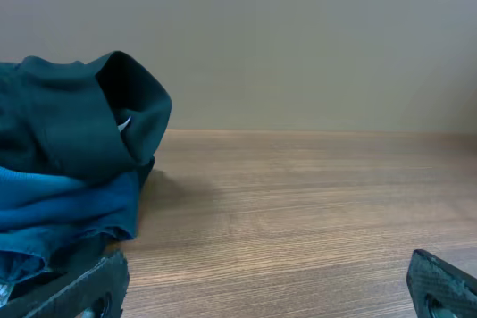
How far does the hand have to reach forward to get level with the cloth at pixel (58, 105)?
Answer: About 18.4 cm, forward only.
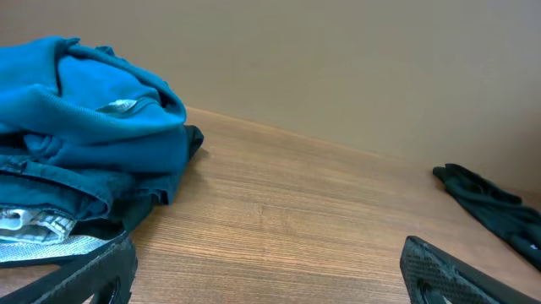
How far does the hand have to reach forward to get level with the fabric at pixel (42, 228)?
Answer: About 9.8 cm, forward only.
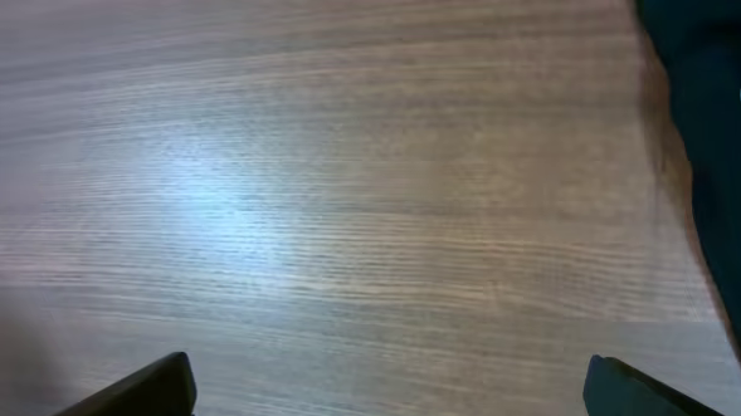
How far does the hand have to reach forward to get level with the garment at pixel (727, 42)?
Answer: About 13.3 cm, forward only.
